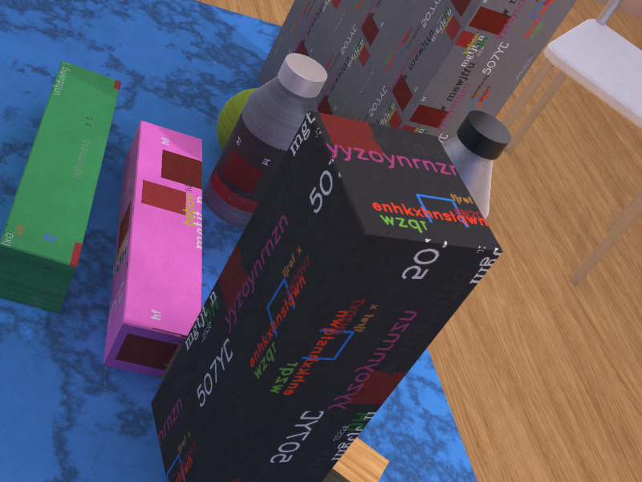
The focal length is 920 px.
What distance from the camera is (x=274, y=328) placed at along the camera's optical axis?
0.40 metres

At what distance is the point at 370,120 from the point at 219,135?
12.3cm

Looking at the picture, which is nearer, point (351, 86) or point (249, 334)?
point (249, 334)

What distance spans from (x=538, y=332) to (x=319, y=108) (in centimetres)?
156.3

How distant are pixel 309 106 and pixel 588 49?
6.077 feet

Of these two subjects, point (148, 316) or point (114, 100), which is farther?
point (114, 100)

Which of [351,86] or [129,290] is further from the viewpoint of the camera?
[351,86]

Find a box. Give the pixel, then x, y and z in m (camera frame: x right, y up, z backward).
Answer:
(322, 304), at (0.000, -0.025, -0.367)

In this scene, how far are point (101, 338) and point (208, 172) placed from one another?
19.4cm

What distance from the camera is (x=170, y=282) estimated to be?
1.742 feet

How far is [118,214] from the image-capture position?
23.99 inches

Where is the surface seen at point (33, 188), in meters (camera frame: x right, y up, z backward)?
(-0.166, 0.030, -0.532)

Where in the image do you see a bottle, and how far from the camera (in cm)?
(262, 139), 60.9 cm

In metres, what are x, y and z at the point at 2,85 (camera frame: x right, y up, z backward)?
(-0.225, 0.110, -0.652)

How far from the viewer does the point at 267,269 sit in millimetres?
406

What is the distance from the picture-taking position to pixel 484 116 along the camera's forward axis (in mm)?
559

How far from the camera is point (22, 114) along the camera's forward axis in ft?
2.10

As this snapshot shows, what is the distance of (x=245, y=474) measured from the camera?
17.65 inches

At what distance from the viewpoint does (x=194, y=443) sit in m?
0.45
